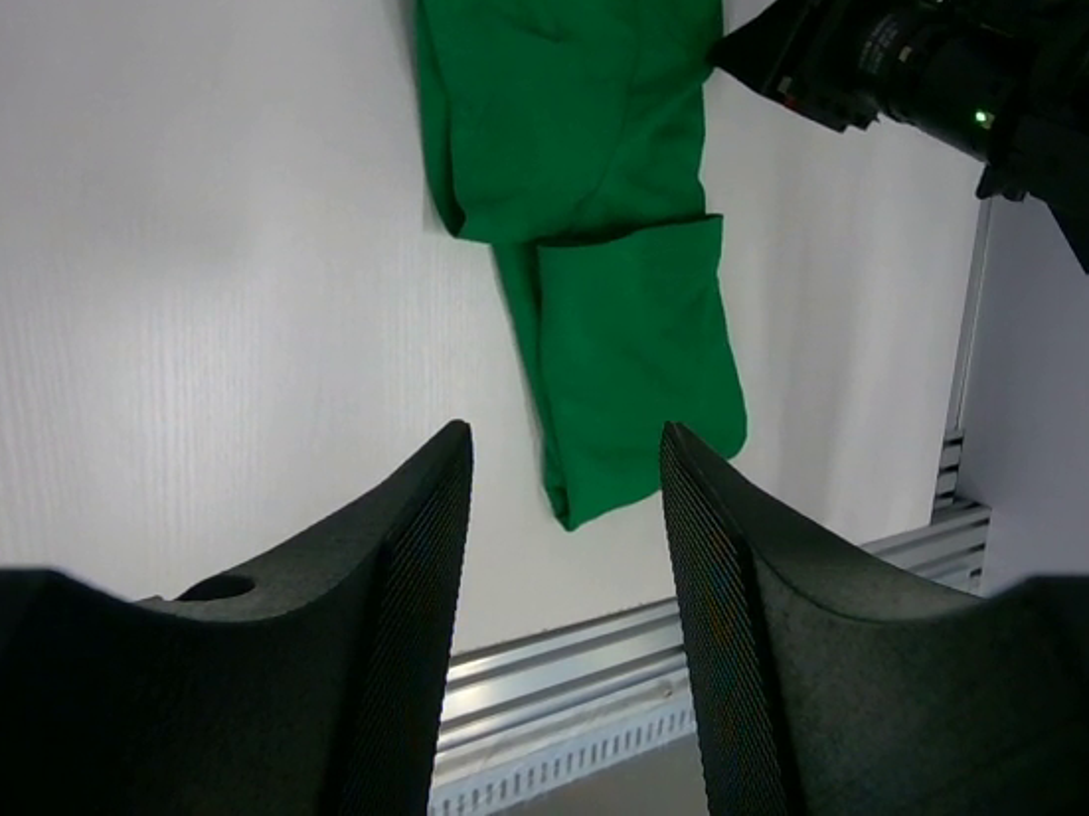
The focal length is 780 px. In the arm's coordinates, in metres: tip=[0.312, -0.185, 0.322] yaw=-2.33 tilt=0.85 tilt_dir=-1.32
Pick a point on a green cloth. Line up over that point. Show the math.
Green cloth: pixel (564, 44)
Spot straight below the gripper: (262, 287)
Error right in the image: about 0.169 m
Error up in the image: about 0.134 m
Image right, in the arm's axes = (cos(yaw), sin(yaw)) = (cos(-2.33), sin(-2.33)) = (-0.688, -0.725)
Image up, in the arm's axes = (-sin(yaw), cos(yaw)) = (0.725, -0.688)
Move = error right * image right + error up * image up = 0.169 * (-0.688, -0.725) + 0.134 * (0.725, -0.688) = (-0.019, -0.215) m
Goal = tip + move = (0.312, -0.185) + (-0.019, -0.215) = (0.293, -0.400) m
Distance to move = sqrt((-0.019)^2 + (-0.215)^2) = 0.216 m
Already lined up (within 0.02 m)? 0.216 >= 0.02, so no
